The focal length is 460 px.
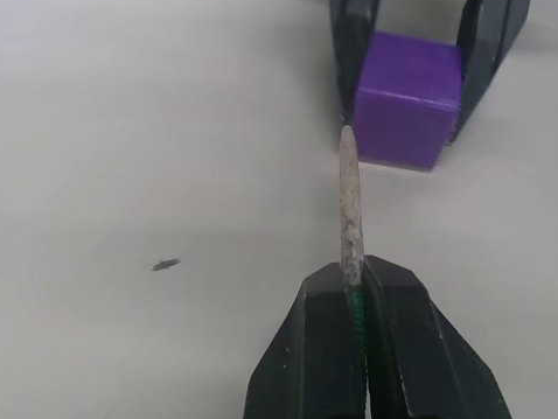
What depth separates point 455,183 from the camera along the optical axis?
147 mm

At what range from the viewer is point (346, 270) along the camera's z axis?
3.55 inches

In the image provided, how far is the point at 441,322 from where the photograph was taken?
68 mm

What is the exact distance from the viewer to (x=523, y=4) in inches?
5.36

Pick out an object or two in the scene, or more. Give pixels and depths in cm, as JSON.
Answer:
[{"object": "purple block", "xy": [407, 99], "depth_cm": 13.4}]

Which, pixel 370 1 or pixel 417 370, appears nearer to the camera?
pixel 417 370

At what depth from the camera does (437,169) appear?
0.495 feet

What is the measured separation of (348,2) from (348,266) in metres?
0.088

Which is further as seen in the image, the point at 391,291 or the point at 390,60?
the point at 390,60

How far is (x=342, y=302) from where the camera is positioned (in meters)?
0.074

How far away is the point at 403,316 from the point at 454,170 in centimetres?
9.5

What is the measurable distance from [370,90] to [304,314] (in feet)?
0.278

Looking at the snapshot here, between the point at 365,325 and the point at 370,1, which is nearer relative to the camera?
the point at 365,325

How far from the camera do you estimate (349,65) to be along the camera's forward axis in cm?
14.1

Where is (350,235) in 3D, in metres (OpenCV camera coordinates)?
(0.015, 0.005, 0.096)

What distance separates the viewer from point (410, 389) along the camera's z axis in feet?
0.193

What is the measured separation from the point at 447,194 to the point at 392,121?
30 mm

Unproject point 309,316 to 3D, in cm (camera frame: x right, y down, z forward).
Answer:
(0.5, 1.7, 7.1)
